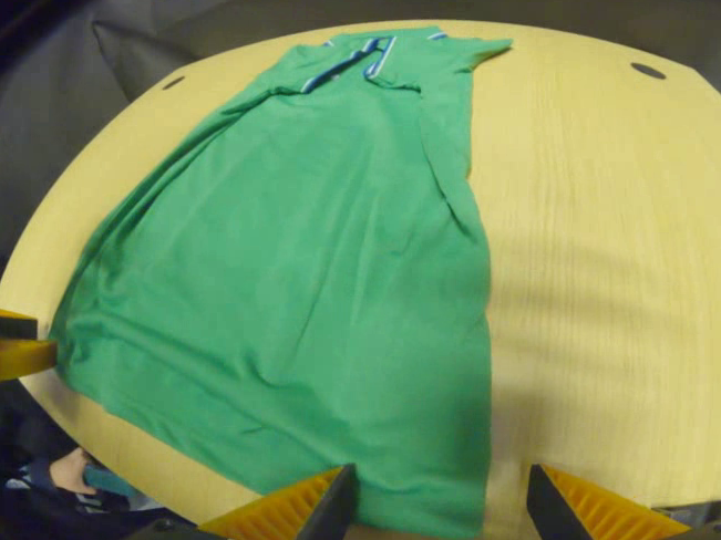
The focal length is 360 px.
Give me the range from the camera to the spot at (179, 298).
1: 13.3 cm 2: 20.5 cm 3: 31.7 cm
2
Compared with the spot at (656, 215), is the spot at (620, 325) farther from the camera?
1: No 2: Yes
1
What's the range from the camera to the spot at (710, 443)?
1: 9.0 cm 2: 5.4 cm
1
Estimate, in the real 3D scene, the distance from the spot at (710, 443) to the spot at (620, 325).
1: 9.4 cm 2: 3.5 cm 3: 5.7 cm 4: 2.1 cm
1
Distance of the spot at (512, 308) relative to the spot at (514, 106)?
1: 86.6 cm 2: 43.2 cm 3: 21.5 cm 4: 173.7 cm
3
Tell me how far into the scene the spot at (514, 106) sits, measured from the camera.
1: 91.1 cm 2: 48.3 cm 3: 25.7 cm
3
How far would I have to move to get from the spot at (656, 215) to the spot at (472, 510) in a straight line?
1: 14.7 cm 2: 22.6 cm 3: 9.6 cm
2
